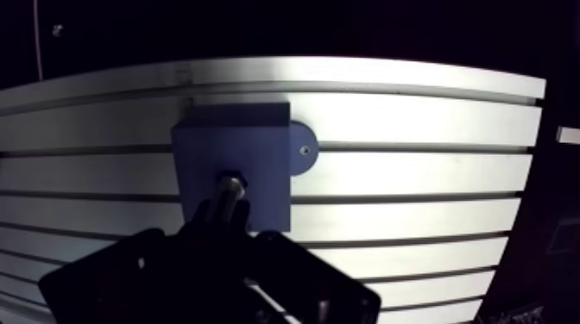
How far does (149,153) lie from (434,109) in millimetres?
251

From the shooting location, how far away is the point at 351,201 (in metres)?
0.296

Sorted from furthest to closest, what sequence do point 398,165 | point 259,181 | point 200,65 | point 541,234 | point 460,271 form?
point 541,234 > point 460,271 > point 398,165 > point 200,65 > point 259,181

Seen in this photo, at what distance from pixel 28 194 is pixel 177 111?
234 millimetres

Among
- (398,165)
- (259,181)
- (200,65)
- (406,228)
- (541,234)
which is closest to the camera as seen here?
(259,181)

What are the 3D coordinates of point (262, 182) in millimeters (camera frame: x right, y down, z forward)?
(-15, 7, 208)

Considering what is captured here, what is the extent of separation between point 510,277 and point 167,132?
2065 mm

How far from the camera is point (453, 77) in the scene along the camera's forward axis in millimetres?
244

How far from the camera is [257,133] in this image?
0.643 feet

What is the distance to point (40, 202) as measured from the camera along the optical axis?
0.997ft

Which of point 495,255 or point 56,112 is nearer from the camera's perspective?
point 56,112

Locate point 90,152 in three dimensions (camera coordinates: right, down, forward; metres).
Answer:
(-0.192, -0.018, 0.283)

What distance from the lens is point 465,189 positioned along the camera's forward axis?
285mm

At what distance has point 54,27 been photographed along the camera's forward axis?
0.230 m

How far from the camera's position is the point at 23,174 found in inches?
11.43

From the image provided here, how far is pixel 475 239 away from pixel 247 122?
0.899 feet

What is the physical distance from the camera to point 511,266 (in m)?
1.547

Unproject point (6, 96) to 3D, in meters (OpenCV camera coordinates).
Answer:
(-0.302, -0.081, 0.254)

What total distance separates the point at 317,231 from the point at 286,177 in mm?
116

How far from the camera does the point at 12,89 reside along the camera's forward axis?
252 millimetres

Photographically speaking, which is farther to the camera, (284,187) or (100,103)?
(100,103)

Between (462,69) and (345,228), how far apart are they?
0.588 feet
